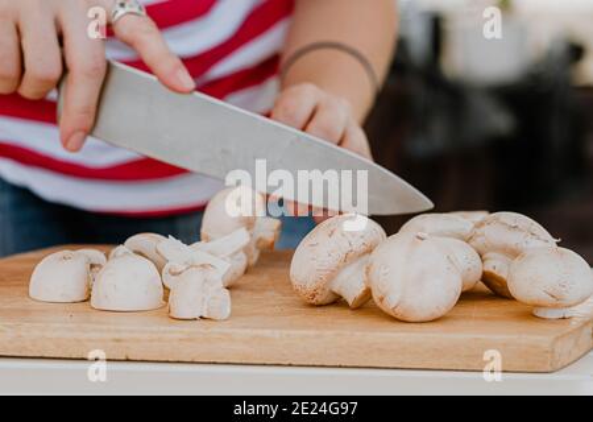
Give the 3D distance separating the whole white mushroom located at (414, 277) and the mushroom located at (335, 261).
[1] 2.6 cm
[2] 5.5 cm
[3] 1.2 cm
2

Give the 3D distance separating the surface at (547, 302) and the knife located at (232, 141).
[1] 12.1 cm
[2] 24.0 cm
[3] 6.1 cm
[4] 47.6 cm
2

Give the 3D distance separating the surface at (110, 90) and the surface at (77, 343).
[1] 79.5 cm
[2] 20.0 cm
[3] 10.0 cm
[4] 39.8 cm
2

